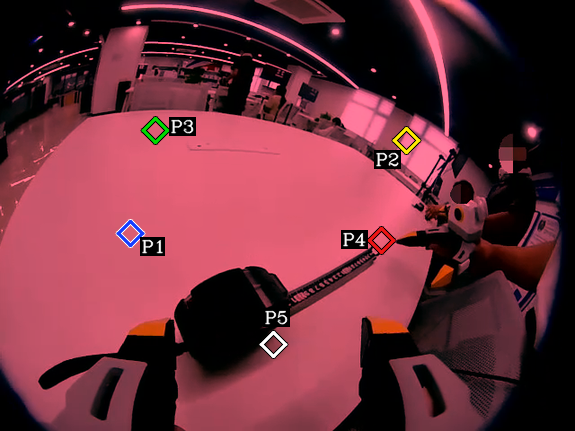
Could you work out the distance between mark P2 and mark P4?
221.5 inches

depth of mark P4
15.2 inches

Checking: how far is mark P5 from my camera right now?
6.4 inches

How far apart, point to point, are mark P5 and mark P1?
8.4 inches

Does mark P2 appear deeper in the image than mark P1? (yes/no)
yes

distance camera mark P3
17.1 inches

